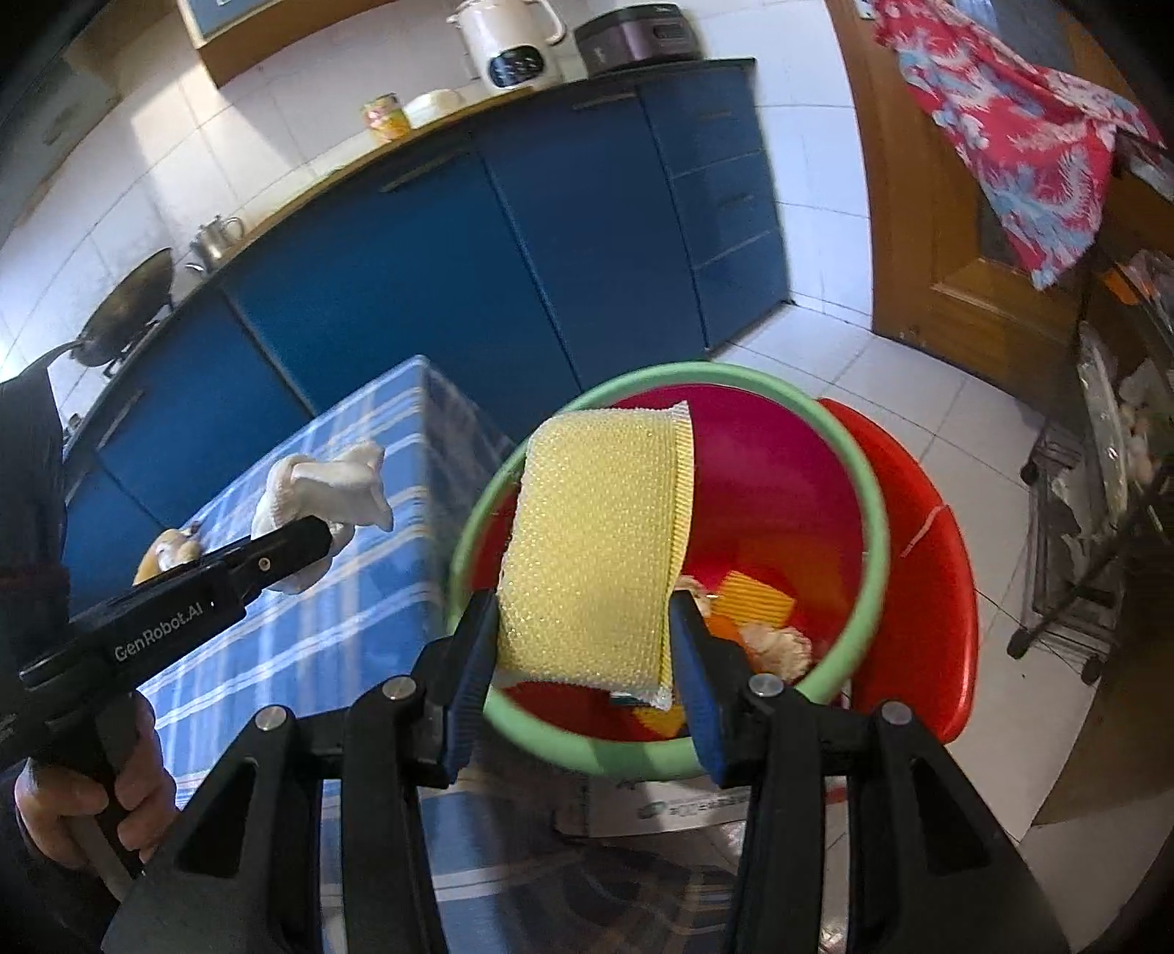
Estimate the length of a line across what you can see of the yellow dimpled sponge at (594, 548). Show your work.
True span ~ 4.8 cm
Edges: (509, 540), (683, 558)
Apparent span = sqrt((683 - 509)**2 + (558 - 540)**2) = 175 px
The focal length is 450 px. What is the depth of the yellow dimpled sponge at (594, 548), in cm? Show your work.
Depth = focal length * true span / apparent span = 450 * 4.8 / 175 = 12.3 cm
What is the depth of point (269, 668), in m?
0.226
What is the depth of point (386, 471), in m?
0.319
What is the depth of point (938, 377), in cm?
84.4
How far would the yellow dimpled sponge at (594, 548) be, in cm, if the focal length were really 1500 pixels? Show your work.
Depth = focal length * true span / apparent span = 1500 * 4.8 / 175 = 41.1 cm
